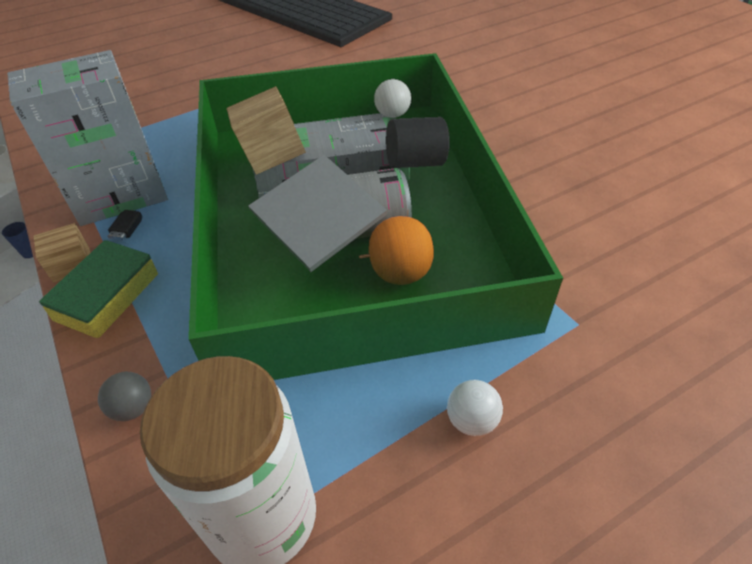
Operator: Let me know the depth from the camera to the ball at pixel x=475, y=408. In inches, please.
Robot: The photo places the ball at pixel x=475, y=408 at a depth of 16 inches.
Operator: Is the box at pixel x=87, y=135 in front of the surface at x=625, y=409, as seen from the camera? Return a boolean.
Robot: false
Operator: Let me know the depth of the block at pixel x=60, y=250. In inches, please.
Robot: The distance from the camera to the block at pixel x=60, y=250 is 21 inches.
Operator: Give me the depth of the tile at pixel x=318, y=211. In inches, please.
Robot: The tile at pixel x=318, y=211 has a depth from the camera of 21 inches.
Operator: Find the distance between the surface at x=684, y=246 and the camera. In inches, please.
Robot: Looking through the camera, the surface at x=684, y=246 is about 23 inches away.
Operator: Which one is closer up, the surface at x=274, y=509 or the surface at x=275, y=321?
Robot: Comparing the surface at x=274, y=509 and the surface at x=275, y=321, the smaller distance from the camera belongs to the surface at x=274, y=509.
